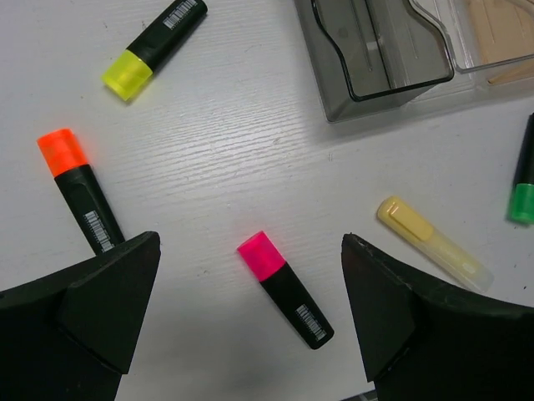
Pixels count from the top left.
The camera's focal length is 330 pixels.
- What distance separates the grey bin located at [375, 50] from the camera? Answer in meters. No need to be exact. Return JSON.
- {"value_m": 0.29}
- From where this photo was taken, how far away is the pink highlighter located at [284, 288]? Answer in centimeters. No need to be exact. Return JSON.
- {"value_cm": 26}
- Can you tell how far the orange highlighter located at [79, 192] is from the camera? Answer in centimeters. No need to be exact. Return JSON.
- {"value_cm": 25}
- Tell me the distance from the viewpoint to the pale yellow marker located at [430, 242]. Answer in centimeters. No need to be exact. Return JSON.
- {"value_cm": 28}
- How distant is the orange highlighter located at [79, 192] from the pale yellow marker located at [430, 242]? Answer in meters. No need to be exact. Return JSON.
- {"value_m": 0.29}
